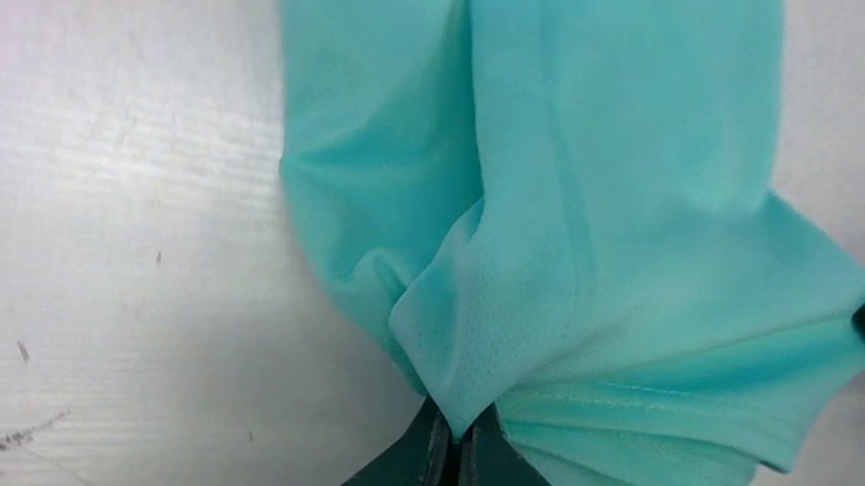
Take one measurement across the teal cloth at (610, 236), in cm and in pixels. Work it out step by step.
True size ≈ 18.9 cm
Opposite edges: (299, 236), (825, 236)
Size in pixels = 825 - 299 = 526 px
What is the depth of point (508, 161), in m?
0.189
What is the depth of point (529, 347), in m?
0.153
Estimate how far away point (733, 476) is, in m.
0.201
